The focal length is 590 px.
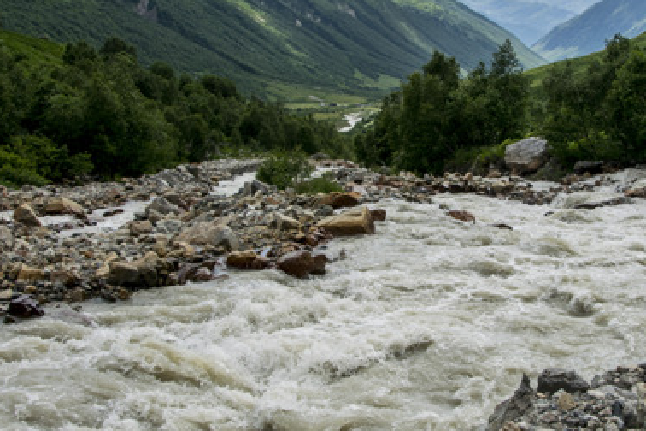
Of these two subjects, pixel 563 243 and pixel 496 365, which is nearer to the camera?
pixel 496 365

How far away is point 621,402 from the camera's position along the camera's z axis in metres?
10.1

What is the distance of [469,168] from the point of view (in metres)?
66.0

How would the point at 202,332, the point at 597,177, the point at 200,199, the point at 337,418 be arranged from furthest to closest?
1. the point at 597,177
2. the point at 200,199
3. the point at 202,332
4. the point at 337,418

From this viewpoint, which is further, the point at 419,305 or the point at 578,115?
the point at 578,115

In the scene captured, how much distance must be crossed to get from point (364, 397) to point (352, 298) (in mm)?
6872

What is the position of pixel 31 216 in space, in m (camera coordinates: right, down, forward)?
(-14.98, -0.04, 33.78)

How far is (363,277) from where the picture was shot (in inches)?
870

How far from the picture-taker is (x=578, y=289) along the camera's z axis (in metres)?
19.2

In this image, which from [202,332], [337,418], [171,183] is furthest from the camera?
[171,183]

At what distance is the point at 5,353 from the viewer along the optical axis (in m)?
16.0

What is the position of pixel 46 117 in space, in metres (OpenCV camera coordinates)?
(-29.30, -10.82, 68.94)

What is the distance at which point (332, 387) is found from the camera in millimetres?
13909

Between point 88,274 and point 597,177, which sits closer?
point 88,274

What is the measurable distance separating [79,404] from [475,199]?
110 ft

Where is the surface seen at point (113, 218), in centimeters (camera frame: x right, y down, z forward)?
(-1250, 7, 3865)

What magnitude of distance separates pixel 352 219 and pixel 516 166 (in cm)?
3675

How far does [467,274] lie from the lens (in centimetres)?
2234

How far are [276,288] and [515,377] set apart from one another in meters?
9.74

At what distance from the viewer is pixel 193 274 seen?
22.5 meters

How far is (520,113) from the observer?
7046 centimetres

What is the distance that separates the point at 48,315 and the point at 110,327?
2.27m

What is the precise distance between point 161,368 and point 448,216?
21743mm
